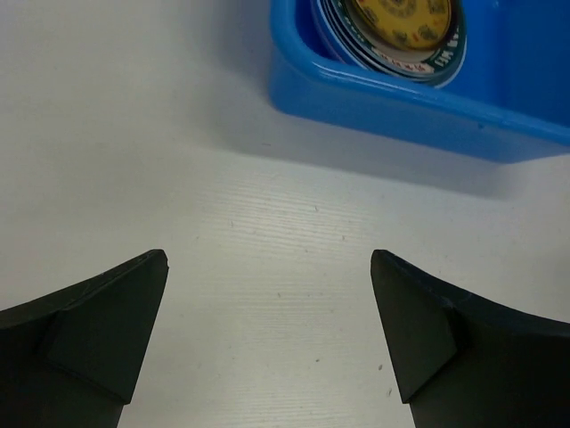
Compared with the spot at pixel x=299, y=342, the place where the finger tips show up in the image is higher.
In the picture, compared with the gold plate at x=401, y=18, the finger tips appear lower.
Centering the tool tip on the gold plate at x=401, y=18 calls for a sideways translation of 13.1 centimeters to the right.
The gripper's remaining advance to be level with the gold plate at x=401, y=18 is 32.4 centimeters.
